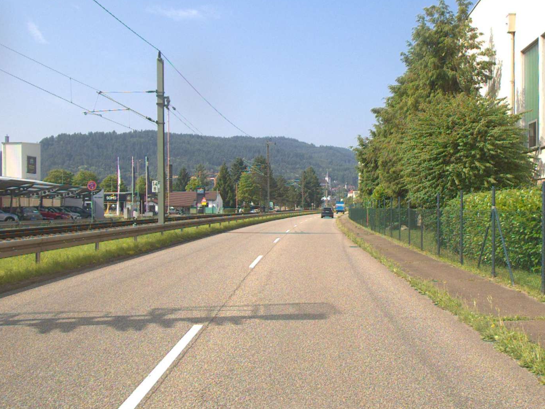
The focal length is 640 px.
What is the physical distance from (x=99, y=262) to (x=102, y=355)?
33.3 feet

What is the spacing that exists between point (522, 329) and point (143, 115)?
31699 millimetres

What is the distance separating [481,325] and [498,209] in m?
5.56

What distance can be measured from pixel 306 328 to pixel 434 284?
14.2ft

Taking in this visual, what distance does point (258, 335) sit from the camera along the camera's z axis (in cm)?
770

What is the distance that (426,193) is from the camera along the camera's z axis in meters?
20.9

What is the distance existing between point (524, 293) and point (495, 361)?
4593mm

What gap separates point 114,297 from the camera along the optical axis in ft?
35.1

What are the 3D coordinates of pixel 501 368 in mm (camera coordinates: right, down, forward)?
(2223, 1511, 6039)

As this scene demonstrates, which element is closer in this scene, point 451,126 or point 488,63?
point 451,126

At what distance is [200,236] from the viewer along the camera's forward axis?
30.4m

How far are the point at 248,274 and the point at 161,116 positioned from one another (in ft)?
77.4

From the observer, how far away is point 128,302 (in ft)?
33.3

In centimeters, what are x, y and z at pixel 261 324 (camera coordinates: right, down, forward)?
(-15, 151, 838)

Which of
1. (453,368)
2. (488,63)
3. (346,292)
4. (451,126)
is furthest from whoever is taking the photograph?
(488,63)

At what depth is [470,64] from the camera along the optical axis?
2850cm

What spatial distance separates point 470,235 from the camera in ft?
53.6

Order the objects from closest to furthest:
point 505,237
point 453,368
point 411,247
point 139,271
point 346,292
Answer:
point 453,368 → point 346,292 → point 505,237 → point 139,271 → point 411,247

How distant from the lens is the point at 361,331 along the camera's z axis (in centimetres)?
787

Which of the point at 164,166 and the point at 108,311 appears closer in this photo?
the point at 108,311

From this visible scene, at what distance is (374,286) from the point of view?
12487 millimetres

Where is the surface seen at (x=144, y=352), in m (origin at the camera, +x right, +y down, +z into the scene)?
(-1.33, 1.47, 6.70)

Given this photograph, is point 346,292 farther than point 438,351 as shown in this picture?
Yes
